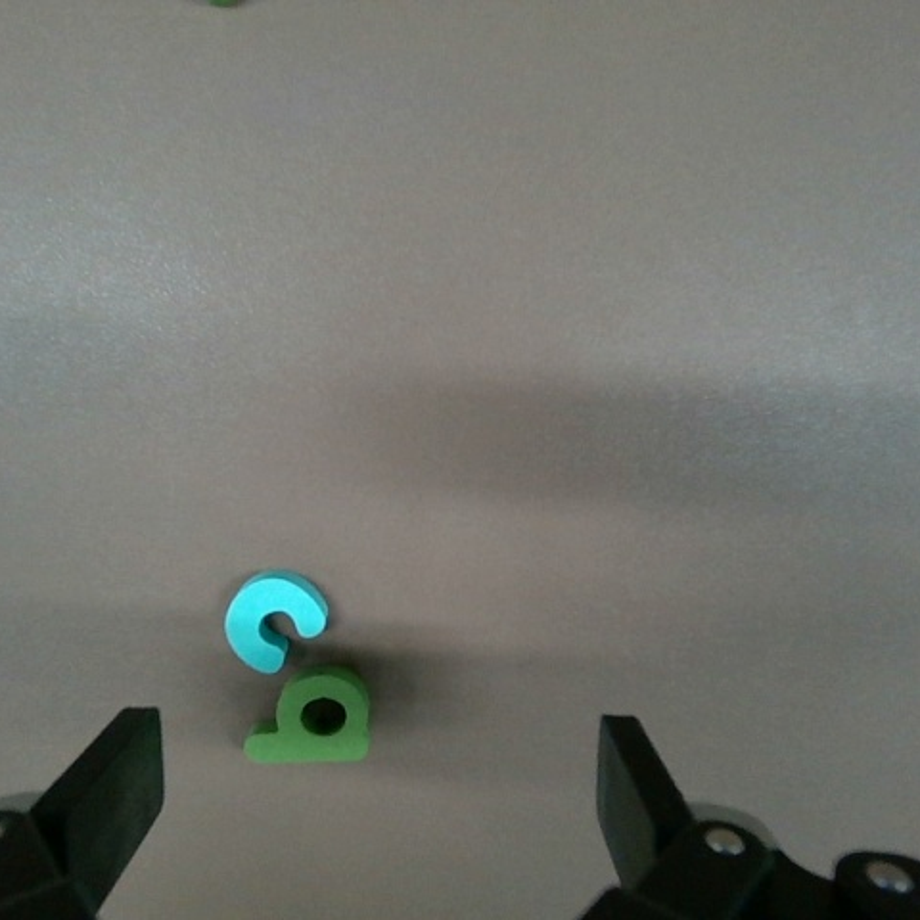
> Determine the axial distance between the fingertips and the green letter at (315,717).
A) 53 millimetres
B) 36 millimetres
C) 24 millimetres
B)
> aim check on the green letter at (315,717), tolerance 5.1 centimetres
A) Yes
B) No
A)
